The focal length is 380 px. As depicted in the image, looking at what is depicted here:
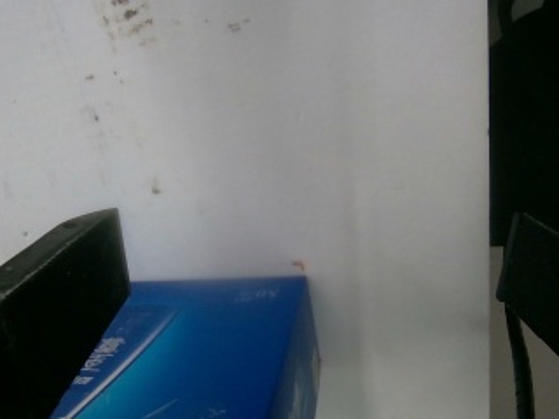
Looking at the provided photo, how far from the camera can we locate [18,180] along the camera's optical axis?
1.116 feet

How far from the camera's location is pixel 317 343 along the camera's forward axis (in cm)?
32.9

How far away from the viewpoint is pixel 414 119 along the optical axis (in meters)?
0.258

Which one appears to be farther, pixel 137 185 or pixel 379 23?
pixel 137 185

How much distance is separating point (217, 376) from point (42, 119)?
0.259 m

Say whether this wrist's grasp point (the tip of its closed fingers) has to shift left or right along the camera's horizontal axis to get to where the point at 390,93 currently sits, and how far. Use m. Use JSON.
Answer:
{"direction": "right", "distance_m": 0.066}

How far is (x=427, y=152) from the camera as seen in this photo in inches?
10.36

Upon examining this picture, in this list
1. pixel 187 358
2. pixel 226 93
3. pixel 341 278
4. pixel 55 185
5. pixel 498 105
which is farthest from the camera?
pixel 498 105

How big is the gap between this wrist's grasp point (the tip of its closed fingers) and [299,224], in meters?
0.186

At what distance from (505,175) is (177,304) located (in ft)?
1.063

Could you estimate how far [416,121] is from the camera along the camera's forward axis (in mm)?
258

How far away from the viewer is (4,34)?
297mm

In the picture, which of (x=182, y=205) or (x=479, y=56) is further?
(x=182, y=205)

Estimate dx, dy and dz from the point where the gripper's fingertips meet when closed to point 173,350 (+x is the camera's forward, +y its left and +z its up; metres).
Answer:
(0.129, 0.077, -0.084)

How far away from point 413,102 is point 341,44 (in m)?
0.062

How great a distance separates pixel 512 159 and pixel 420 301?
0.569 ft

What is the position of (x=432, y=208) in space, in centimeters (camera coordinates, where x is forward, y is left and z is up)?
(27.5, -11.0, 0.1)

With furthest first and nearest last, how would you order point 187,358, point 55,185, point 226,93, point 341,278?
point 55,185 > point 341,278 > point 226,93 > point 187,358

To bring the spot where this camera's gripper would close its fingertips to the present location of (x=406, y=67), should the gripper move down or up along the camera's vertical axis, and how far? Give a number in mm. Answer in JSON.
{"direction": "up", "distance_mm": 100}

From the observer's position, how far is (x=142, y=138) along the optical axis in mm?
302

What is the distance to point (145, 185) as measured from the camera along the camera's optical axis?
315 mm

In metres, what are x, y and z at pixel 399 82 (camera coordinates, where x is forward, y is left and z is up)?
(0.253, -0.080, 0.084)

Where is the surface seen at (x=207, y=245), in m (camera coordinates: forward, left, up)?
(0.321, 0.062, -0.031)

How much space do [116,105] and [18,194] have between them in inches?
5.55

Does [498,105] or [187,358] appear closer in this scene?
[187,358]

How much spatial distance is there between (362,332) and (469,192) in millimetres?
141

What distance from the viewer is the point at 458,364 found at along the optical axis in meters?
0.311
